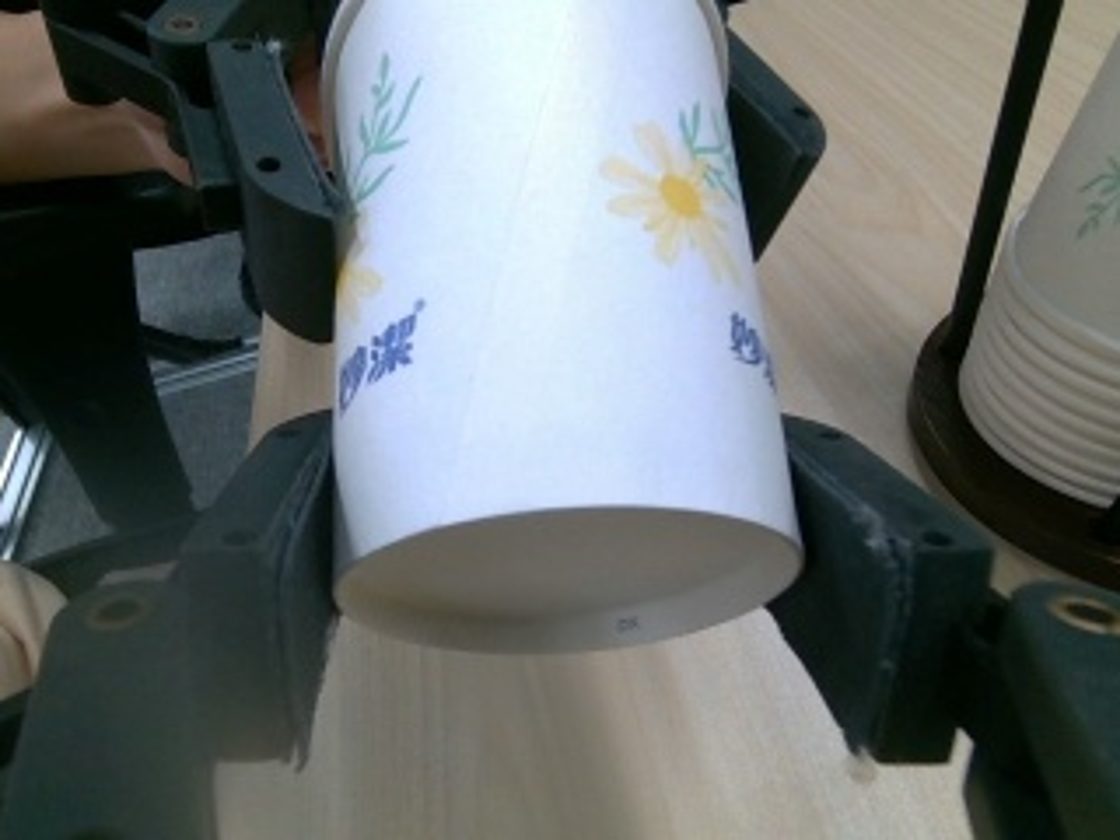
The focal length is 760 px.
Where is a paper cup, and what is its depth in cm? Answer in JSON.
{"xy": [568, 519], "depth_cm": 6.2}
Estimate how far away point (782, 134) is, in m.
0.117
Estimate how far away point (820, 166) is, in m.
0.314
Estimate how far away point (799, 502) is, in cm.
8.1
